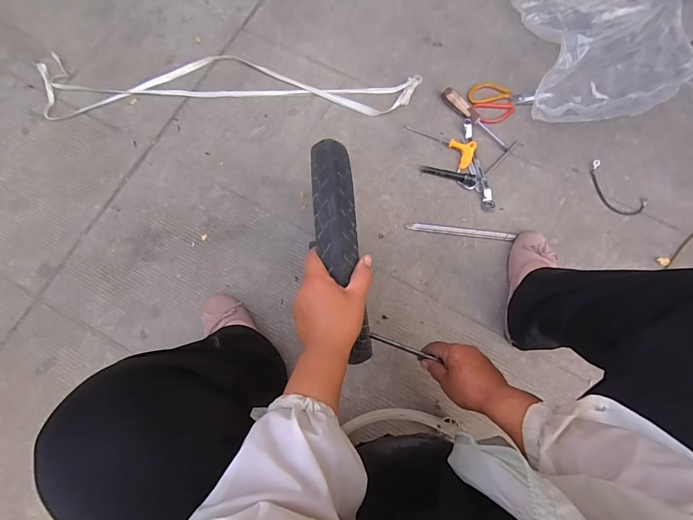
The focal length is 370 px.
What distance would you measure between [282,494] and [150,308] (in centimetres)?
62.3

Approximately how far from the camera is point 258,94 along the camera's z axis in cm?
91.2

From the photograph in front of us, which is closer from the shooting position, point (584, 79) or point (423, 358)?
point (423, 358)

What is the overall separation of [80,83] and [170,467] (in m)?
1.01

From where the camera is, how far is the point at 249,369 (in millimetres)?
572

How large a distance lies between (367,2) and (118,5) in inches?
26.66

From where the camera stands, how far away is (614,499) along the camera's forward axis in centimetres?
26.6

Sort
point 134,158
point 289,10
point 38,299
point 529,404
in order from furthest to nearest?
1. point 289,10
2. point 134,158
3. point 38,299
4. point 529,404

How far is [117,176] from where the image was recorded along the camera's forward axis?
2.778ft

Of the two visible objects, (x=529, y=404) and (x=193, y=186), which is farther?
(x=193, y=186)

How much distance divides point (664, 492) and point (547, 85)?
896 millimetres

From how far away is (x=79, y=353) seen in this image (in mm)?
746

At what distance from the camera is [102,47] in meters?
0.95

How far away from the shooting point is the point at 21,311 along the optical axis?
2.515ft

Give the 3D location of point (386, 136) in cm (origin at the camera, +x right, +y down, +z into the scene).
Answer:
(9.6, -29.6, 87.8)

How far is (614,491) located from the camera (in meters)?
0.27

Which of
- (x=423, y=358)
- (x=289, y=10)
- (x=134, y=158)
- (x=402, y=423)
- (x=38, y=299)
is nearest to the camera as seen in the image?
(x=423, y=358)

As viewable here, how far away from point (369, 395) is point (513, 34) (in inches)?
38.18

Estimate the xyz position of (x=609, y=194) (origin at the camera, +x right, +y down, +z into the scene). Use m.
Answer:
(0.604, -0.151, 0.840)

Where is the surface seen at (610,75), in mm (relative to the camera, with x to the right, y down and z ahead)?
(648, -453, 895)

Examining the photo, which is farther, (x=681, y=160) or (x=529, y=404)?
(x=681, y=160)

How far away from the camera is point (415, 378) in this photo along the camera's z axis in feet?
2.39

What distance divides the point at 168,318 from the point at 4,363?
0.33 metres
